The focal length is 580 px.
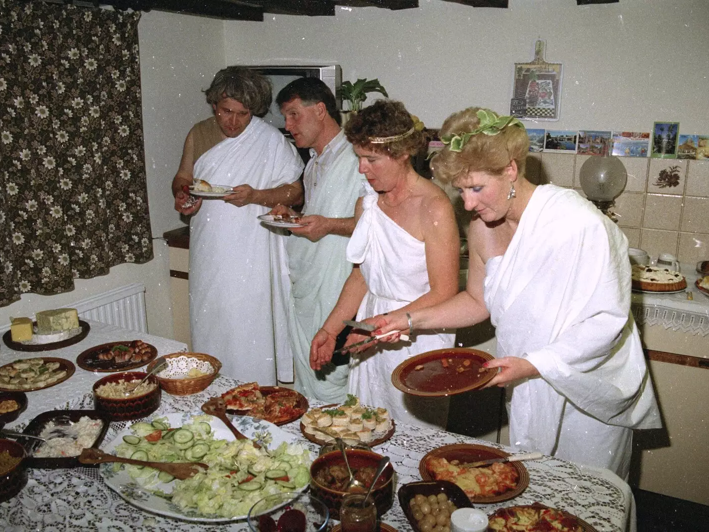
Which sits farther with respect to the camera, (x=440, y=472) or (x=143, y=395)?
(x=143, y=395)

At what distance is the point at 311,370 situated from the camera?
9.49 ft

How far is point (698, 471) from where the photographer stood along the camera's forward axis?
8.56 ft

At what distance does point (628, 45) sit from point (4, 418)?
3126 millimetres

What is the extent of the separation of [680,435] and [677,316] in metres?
0.54

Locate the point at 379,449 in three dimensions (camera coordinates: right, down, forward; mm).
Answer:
(61, 449, 1425)

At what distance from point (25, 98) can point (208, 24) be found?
64.4 inches

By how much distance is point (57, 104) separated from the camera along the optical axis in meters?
2.65

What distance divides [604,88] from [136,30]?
247cm

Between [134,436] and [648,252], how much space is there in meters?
2.75

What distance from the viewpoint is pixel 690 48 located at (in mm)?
2867

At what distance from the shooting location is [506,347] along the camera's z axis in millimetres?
1758

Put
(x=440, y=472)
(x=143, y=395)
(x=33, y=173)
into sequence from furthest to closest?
(x=33, y=173) → (x=143, y=395) → (x=440, y=472)

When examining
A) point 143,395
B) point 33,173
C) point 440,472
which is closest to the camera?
point 440,472

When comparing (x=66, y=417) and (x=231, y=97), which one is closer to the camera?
(x=66, y=417)

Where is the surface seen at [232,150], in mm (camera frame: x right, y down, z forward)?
(-639, -602, 3018)

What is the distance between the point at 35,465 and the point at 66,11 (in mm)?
2145

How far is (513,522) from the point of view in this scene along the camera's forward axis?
44.4 inches

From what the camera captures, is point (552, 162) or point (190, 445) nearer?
point (190, 445)

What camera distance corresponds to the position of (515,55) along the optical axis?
10.6ft

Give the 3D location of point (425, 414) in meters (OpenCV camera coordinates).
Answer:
(0.27, 0.56, 2.20)

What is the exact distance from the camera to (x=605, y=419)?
1696mm

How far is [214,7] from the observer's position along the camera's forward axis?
3.51m
